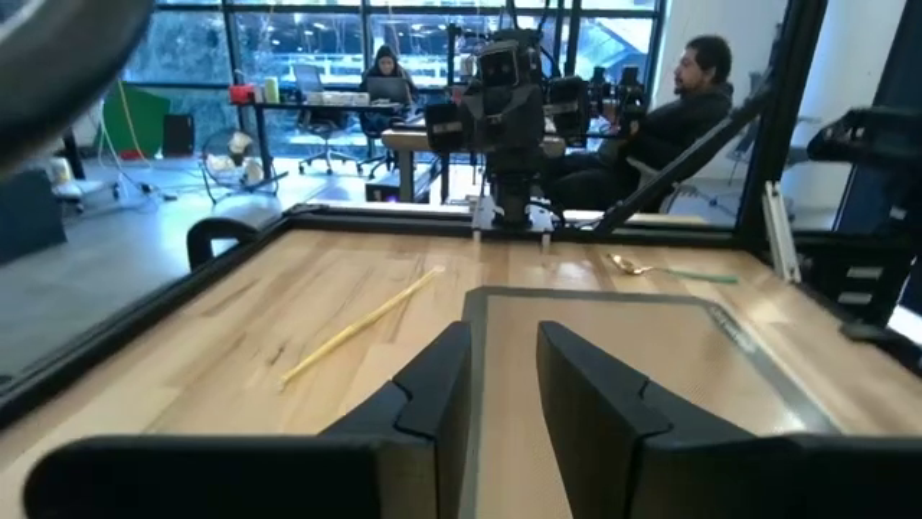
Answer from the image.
Prompt: From the wrist camera, does the thin yellow utensil seen at x=366, y=322 show up left or right of the gripper?
Response: Left.

Prompt: How far is the thin yellow utensil seen at x=366, y=322 from where the picture was taken, in millimeters?
Response: Approximately 497 mm.

